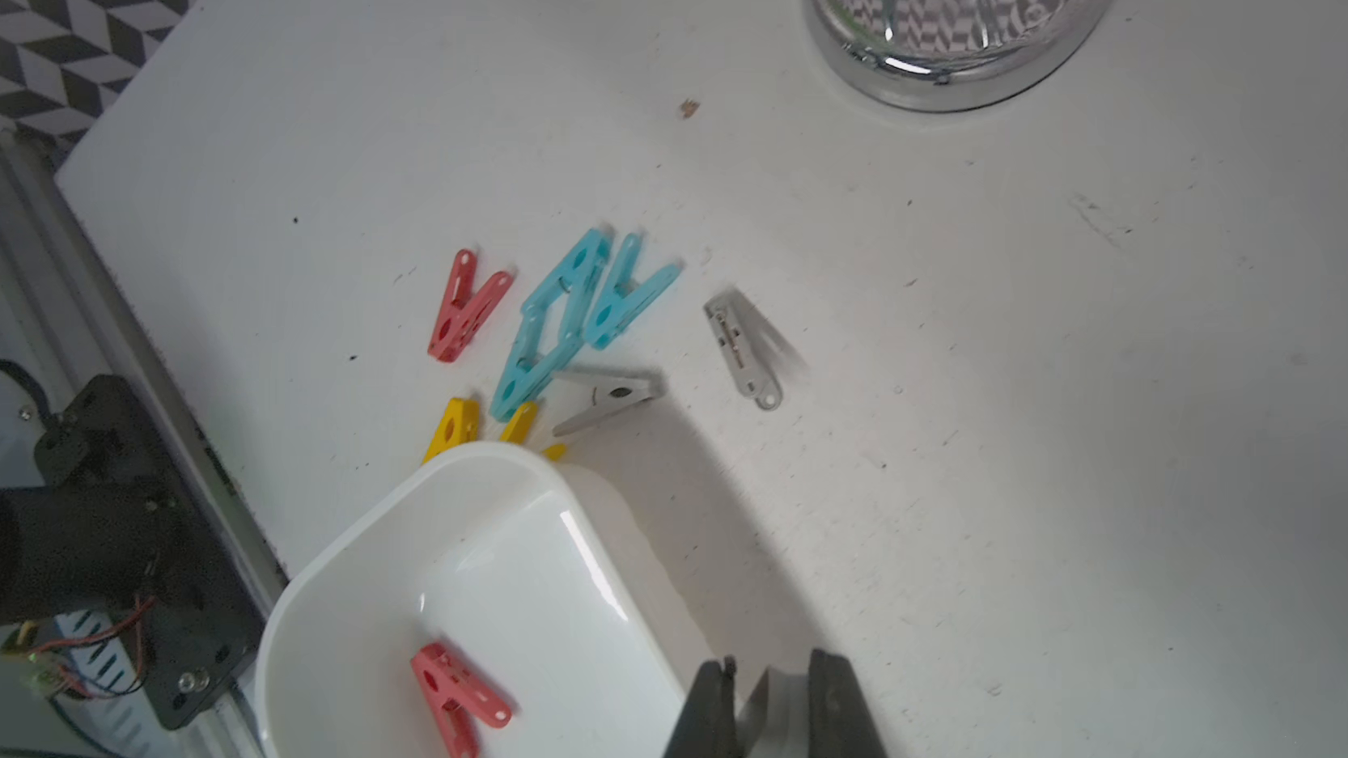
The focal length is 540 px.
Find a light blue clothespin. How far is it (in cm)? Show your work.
Position in the image: (572, 280)
Edges: (522, 317), (582, 336)
Size in the image = √((582 − 522)² + (336 − 317)²) = 63 px
Physical size ≈ 3.4 cm
Depth = focal length × physical size ÷ size in the image = 540 × 3.4 ÷ 63 = 29.1 cm
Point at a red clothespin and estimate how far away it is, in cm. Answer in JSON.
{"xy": [459, 698], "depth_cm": 26.1}
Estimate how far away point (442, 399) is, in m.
0.292
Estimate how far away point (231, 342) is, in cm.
32.5
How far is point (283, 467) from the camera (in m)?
0.308
